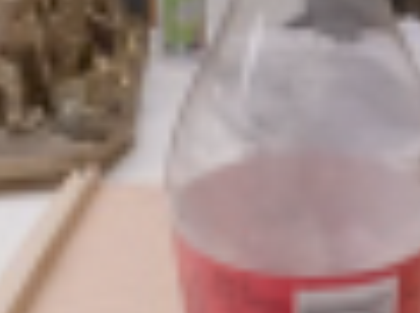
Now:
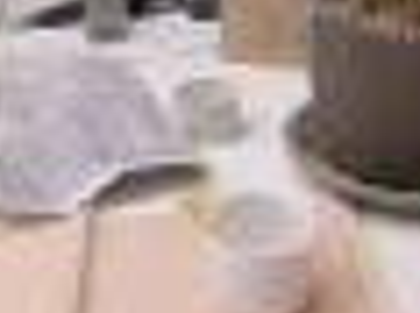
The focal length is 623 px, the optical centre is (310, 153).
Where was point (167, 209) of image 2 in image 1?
out of view
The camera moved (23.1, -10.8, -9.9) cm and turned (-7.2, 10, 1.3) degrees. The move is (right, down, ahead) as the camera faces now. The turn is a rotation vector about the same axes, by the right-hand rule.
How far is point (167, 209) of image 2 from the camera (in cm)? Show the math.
Same point in image 1: out of view, so can't triangulate
Estimated depth ≈ 64.9 cm
